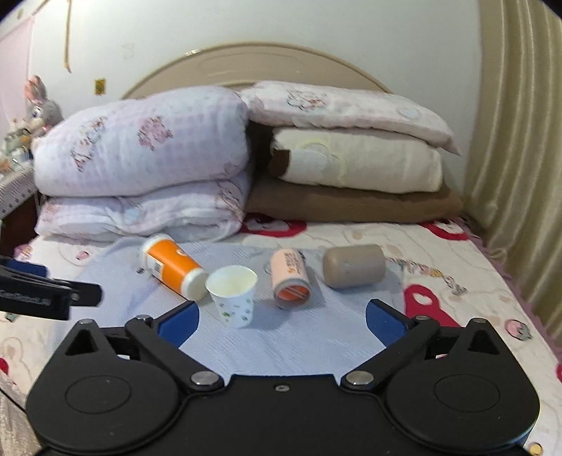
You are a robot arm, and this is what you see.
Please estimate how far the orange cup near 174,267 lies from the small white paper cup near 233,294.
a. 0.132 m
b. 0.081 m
a.
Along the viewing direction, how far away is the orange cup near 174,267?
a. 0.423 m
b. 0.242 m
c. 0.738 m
a.
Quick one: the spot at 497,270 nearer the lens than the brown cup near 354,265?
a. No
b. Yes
a.
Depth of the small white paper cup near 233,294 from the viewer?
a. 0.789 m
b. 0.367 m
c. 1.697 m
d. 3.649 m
b.
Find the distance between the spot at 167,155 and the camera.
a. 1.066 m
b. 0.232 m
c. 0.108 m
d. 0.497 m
d.
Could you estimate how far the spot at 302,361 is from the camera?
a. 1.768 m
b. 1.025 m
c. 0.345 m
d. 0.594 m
c.
